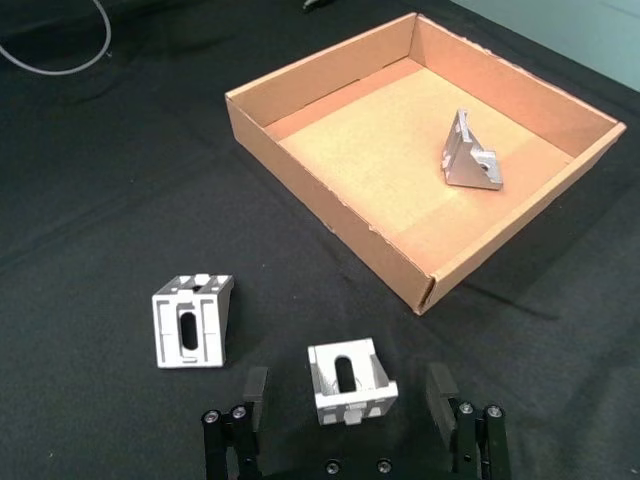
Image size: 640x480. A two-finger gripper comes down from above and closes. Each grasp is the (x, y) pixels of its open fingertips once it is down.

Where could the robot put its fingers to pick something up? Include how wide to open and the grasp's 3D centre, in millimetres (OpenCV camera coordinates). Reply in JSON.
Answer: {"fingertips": [[444, 133], [483, 190]], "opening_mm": 60, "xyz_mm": [104, -58, 283]}

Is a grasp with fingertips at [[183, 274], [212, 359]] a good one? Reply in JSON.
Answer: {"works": false, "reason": "slips"}

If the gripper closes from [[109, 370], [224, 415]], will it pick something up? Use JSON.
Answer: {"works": false, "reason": "misses"}

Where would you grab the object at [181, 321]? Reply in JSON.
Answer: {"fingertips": [[146, 314], [247, 313]]}

